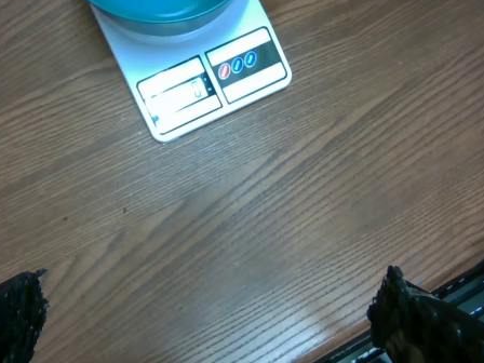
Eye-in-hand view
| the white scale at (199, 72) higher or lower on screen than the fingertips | higher |
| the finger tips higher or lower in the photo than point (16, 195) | lower |
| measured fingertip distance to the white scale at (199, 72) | 0.28 m |
